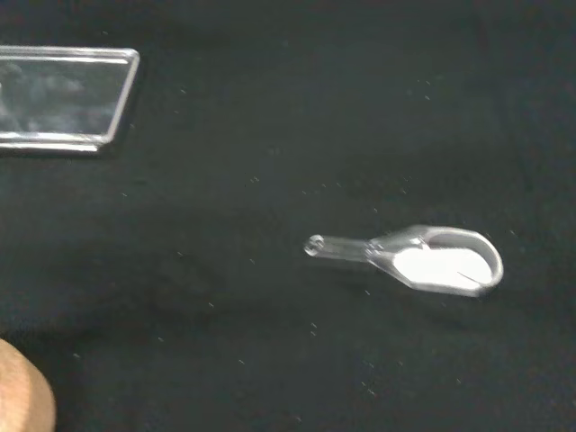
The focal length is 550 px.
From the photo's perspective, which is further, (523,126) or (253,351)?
(523,126)

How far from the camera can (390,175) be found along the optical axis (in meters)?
0.35

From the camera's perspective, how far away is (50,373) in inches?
11.02

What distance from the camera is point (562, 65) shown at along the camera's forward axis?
416 mm

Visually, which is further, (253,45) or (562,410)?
(253,45)

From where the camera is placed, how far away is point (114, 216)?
1.106 ft

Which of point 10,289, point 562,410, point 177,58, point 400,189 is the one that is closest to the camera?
point 562,410

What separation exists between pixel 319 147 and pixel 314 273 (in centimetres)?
9.8

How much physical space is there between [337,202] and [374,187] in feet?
0.09

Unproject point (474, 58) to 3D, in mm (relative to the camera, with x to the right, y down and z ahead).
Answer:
(140, -120, 421)

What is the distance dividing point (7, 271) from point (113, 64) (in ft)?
0.59

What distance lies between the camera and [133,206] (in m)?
0.34

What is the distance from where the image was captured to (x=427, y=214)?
0.34m

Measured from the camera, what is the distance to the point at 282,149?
0.37m

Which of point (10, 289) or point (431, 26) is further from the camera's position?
point (431, 26)

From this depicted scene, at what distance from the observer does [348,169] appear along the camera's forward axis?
358 mm

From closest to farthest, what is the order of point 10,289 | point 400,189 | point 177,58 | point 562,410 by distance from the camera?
point 562,410
point 10,289
point 400,189
point 177,58

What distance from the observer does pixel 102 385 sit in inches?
10.88

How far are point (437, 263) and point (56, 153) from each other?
253mm

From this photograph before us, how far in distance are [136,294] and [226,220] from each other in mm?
68

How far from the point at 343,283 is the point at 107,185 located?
163 millimetres

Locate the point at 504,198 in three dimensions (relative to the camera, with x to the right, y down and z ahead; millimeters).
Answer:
(133, -11, 344)

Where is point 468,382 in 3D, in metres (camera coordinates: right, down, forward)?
(0.089, 0.083, 0.277)
